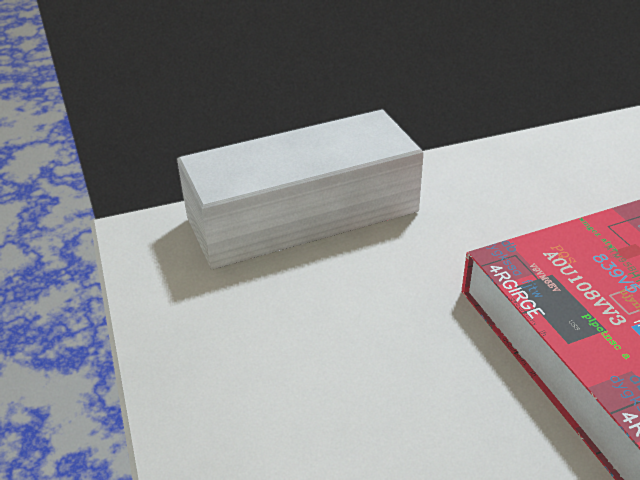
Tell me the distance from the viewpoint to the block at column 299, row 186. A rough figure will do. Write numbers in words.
twelve inches
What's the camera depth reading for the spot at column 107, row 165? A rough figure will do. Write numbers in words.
twenty-four inches
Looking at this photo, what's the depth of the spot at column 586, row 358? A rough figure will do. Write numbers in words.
ten inches
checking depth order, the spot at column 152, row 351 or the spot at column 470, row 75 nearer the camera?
the spot at column 152, row 351
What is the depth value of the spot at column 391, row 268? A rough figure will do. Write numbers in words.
twelve inches
